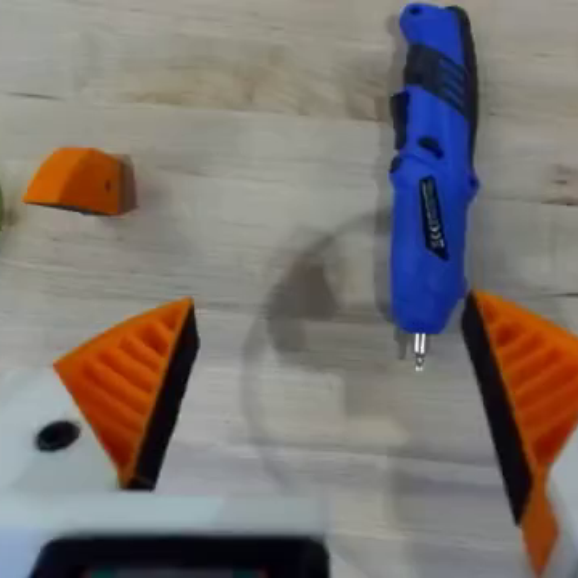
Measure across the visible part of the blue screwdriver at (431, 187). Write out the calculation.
Actual size ≈ 5.3 cm
Opposite edges: (394, 187), (479, 187)
Apparent size = 479 − 394 = 85 px
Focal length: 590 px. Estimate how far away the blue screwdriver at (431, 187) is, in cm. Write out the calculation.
Depth = focal length × actual size ÷ apparent size = 590 × 5.3 ÷ 85 = 36.8 cm
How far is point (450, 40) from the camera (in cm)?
35.7
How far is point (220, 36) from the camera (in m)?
0.399
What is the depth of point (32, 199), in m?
0.319
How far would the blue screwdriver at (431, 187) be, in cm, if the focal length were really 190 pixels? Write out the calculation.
Depth = focal length × actual size ÷ apparent size = 190 × 5.3 ÷ 85 = 11.8 cm
